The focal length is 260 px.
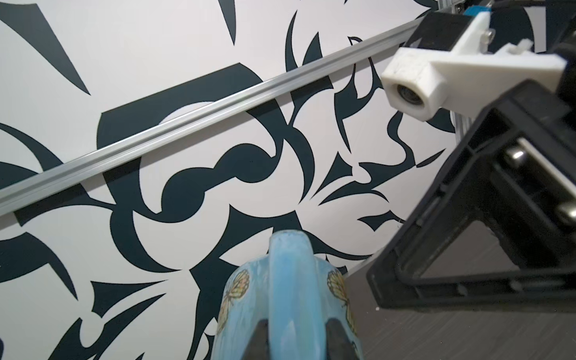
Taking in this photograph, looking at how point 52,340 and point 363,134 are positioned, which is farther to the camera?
point 363,134

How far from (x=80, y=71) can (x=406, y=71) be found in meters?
0.447

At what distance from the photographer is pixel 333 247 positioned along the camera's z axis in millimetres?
620

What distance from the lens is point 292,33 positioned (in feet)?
1.634

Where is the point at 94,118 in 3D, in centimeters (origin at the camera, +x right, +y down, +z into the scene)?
(-28.8, -8.5, 40.6)

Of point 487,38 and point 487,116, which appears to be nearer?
point 487,116

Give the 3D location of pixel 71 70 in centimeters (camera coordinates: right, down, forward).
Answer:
(-30.7, -14.4, 38.8)

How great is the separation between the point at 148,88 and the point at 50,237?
10.26 inches

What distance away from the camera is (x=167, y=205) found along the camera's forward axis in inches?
18.56

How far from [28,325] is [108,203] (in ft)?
0.687

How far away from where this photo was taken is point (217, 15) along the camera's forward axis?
0.448 meters

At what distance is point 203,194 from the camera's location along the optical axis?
1.618ft

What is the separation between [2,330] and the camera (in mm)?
406

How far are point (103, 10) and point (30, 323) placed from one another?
1.504ft

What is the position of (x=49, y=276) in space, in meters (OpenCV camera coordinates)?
(-0.371, 0.141, 0.419)

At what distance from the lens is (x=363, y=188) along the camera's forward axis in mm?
631

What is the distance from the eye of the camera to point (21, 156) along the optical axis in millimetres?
381

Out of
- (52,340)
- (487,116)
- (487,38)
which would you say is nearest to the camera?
(487,116)

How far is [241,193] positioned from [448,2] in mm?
588

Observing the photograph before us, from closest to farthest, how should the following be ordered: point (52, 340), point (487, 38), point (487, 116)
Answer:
1. point (487, 116)
2. point (487, 38)
3. point (52, 340)

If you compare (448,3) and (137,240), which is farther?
(448,3)

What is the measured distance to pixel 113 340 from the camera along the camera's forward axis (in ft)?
1.530

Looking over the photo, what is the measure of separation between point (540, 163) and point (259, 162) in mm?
468
